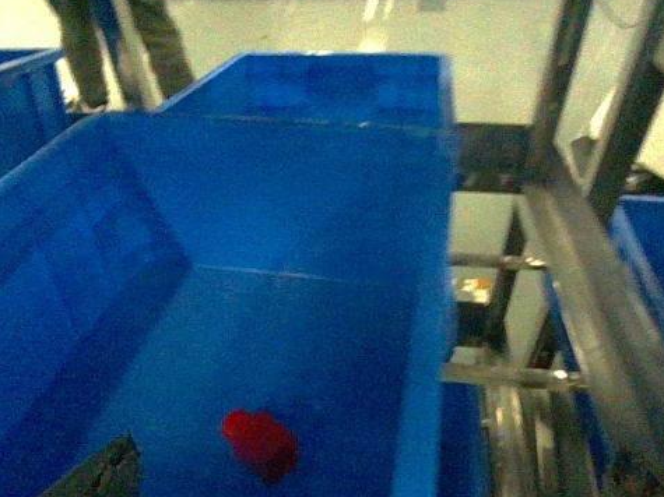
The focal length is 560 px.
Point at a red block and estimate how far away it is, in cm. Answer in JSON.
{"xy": [259, 441], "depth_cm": 39.2}
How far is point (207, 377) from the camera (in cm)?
49.0
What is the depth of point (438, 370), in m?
0.265
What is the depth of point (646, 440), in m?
0.437
